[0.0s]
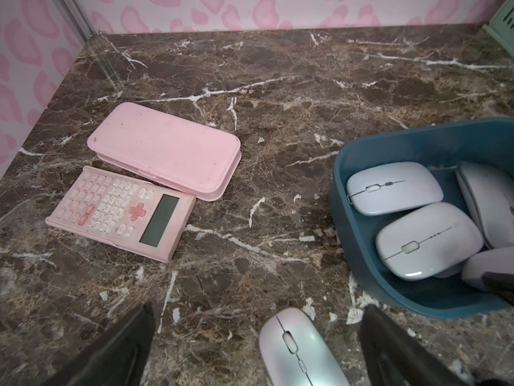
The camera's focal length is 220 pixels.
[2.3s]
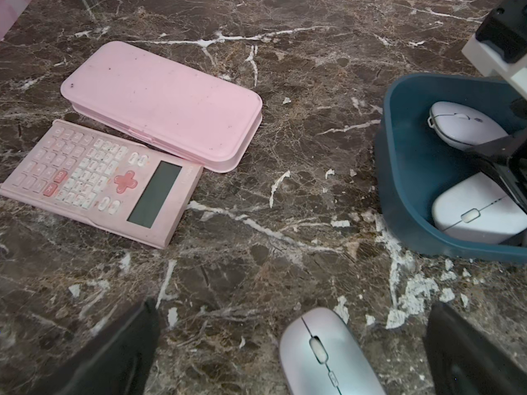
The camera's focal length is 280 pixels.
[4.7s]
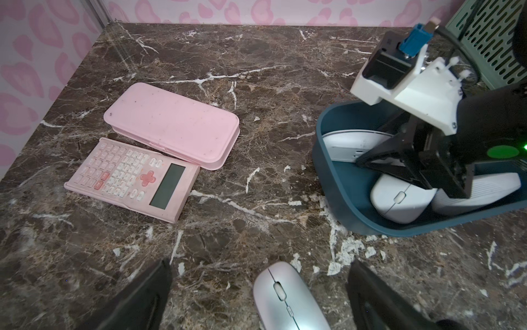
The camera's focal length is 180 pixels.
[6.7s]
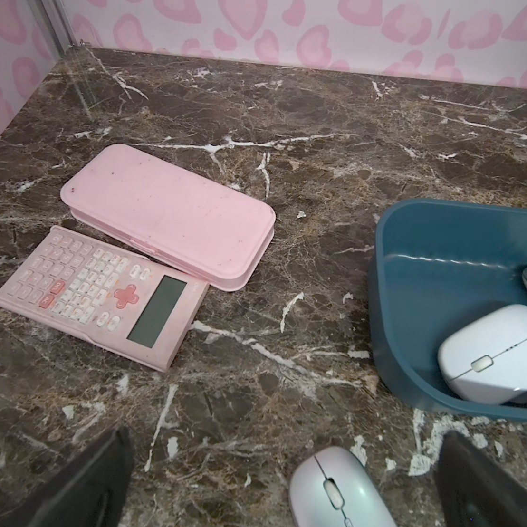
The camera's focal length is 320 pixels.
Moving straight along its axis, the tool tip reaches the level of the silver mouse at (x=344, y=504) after 0.053 m.
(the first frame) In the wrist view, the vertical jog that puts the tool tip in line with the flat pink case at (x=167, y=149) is 0.008 m up.
